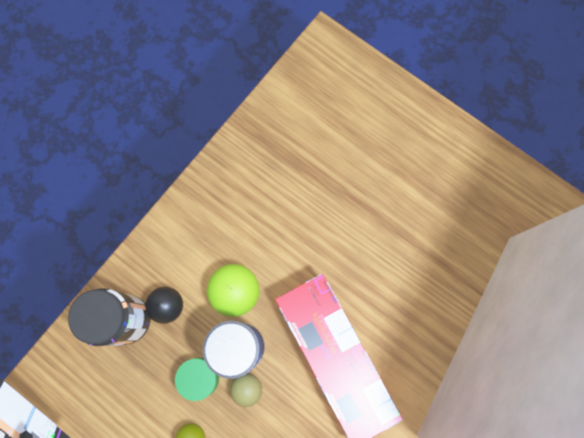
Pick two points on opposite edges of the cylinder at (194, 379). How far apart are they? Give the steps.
Actual span ≈ 5.3 cm
Edges: (181, 364), (208, 395)
Apparent span = sqrt((208 - 181)^2 + (395 - 364)^2) = 41 px
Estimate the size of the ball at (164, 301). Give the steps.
Actual span ≈ 4.8 cm
Edges: (164, 286), (164, 323)
Apparent span = 323 - 286 = 37 px
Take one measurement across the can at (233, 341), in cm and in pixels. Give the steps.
Actual span ≈ 6.4 cm
Edges: (233, 321), (233, 378)
Apparent span = 378 - 321 = 57 px
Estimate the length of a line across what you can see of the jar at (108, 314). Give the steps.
Actual span ≈ 6.7 cm
Edges: (107, 290), (110, 345)
Apparent span = sqrt((110 - 107)^2 + (345 - 290)^2) = 55 px
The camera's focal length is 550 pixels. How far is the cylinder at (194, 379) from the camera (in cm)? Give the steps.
Depth = focal length * actual span / apparent span = 550 * 5.3 / 41 = 71.1 cm
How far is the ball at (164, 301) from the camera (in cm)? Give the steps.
Depth = focal length * actual span / apparent span = 550 * 4.8 / 37 = 71.4 cm
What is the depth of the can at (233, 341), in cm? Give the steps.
Depth = focal length * actual span / apparent span = 550 * 6.4 / 57 = 61.8 cm
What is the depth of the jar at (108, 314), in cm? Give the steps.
Depth = focal length * actual span / apparent span = 550 * 6.7 / 55 = 67.0 cm
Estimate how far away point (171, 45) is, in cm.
159.6
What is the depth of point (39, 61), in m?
1.59
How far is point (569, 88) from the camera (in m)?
1.56
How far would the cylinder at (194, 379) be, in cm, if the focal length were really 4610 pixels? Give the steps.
Depth = focal length * actual span / apparent span = 4610 * 5.3 / 41 = 595.9 cm
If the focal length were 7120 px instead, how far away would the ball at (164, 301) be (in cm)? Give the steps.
Depth = focal length * actual span / apparent span = 7120 * 4.8 / 37 = 923.7 cm
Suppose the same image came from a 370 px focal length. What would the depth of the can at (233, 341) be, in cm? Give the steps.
Depth = focal length * actual span / apparent span = 370 * 6.4 / 57 = 41.5 cm
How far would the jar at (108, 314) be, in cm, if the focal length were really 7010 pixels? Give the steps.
Depth = focal length * actual span / apparent span = 7010 * 6.7 / 55 = 853.9 cm
